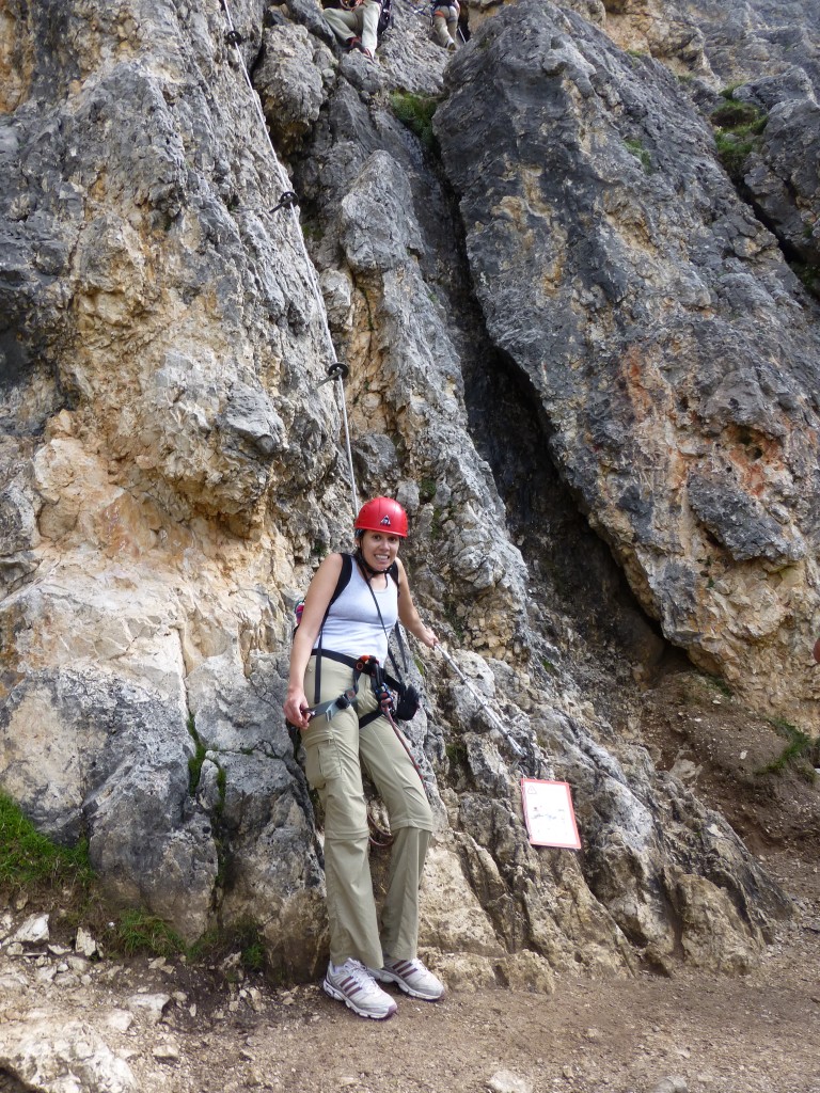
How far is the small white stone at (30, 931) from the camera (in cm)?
440.6
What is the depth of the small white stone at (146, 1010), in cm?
418.8
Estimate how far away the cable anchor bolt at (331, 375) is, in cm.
832.8
